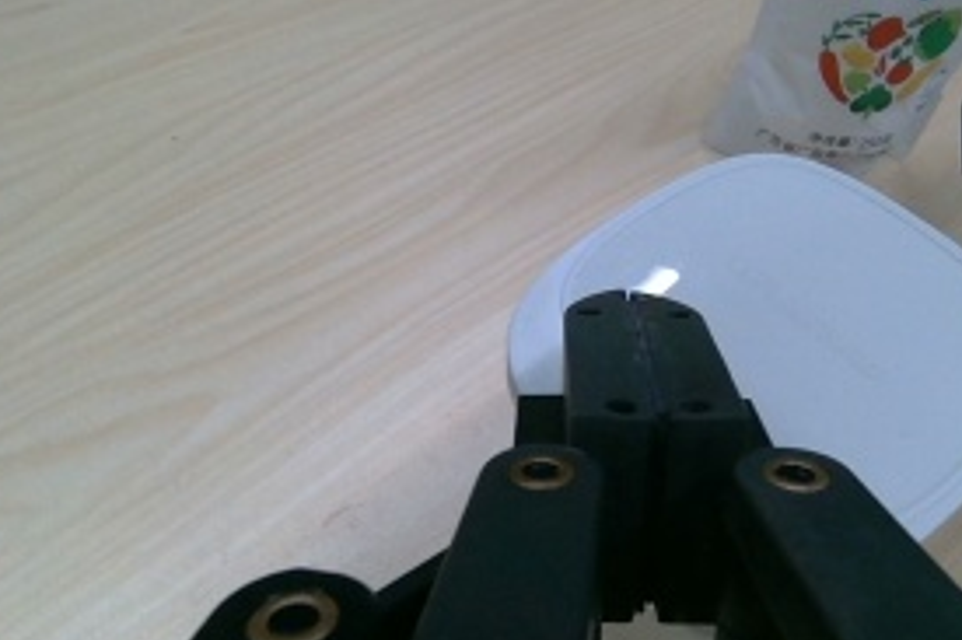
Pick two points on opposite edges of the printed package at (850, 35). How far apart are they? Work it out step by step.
True span ≈ 7.5 cm
Edges: (763, 0), (945, 73)
Apparent span = √((945 − 763)² + (73 − 0)²) = 196 px
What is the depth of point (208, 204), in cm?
28.7
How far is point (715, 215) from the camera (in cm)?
13.3
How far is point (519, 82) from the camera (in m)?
0.347
